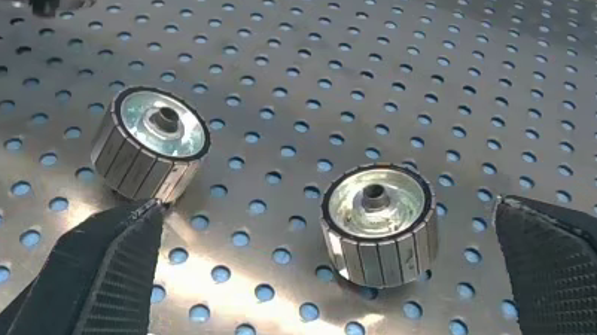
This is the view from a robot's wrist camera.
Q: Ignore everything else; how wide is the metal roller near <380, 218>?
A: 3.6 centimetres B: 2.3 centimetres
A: A
